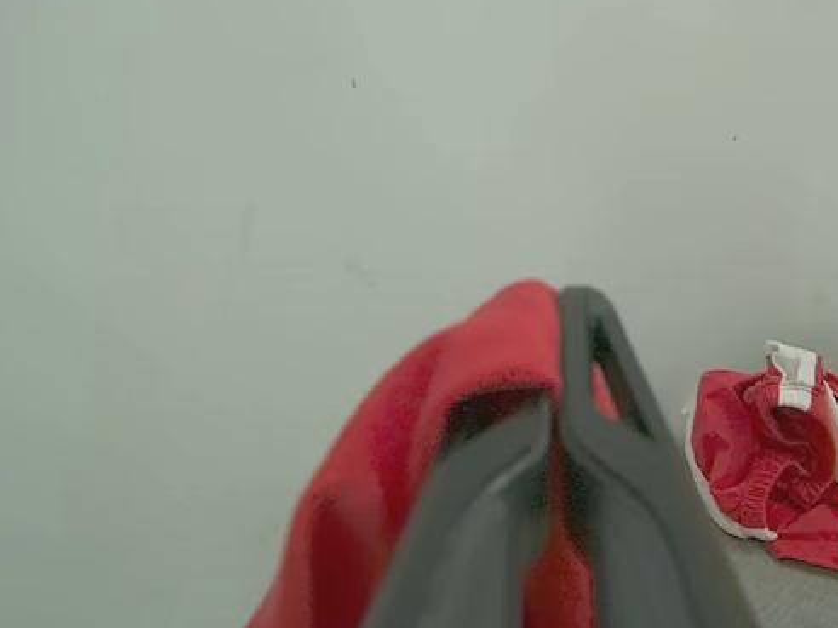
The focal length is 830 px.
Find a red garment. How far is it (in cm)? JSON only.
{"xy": [784, 421], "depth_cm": 58.0}
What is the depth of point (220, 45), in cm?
58.7
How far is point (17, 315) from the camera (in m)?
0.543
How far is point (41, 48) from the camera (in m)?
0.510
